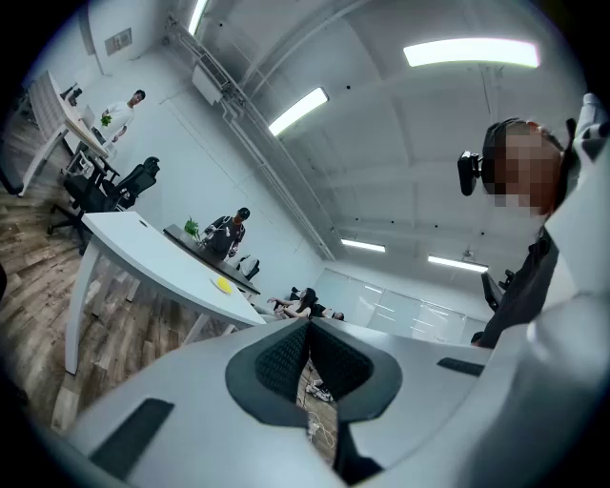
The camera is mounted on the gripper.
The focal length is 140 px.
Comparing the corn cob at (224,283) with the point at (280,257), the object at greater depth is the point at (280,257).
The camera's distance to the point at (384,294) comes out to 3.58 m.
The point at (415,195) sits 2.63 m from the camera.
Taking depth into account, the corn cob at (224,283) and the point at (330,176) are 3.68 m apart.
From the lens, the point at (258,129) is about 2.66 m away.
Looking through the camera, the point at (270,155) is about 3.30 m away.
